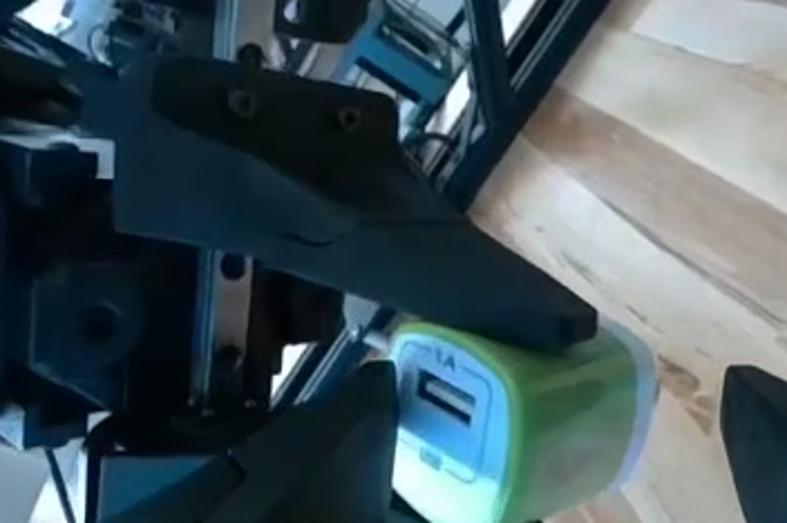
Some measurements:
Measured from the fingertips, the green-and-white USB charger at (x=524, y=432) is 1.6 centimetres away.
